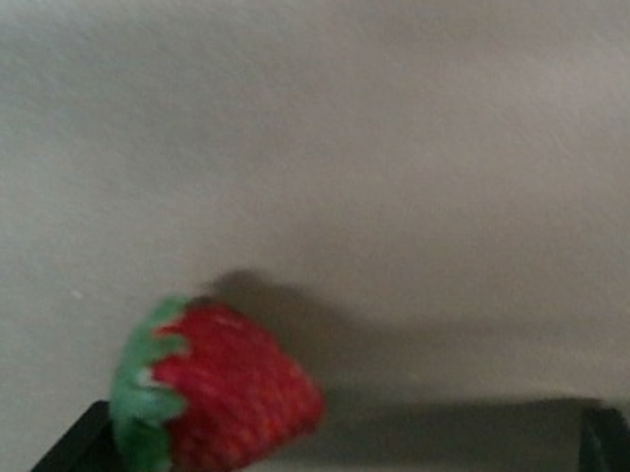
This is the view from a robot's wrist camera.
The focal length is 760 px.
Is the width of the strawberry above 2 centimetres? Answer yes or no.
yes
